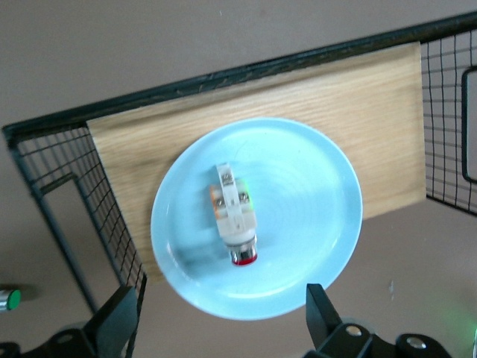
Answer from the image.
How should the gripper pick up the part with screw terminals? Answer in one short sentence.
Grip it gently by the sides of its pale body and lift it straight up.
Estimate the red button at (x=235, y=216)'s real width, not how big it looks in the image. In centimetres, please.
I'd say 3.0 cm.
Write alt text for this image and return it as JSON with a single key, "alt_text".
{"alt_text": "A small electrical part rests on a light blue plate, on a wooden board in a black wire mesh basket, with dark gripper fingers at the bottom edge."}
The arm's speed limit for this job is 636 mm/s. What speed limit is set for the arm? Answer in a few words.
636 mm/s
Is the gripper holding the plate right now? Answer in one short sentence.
No, the gripper is not holding the plate.
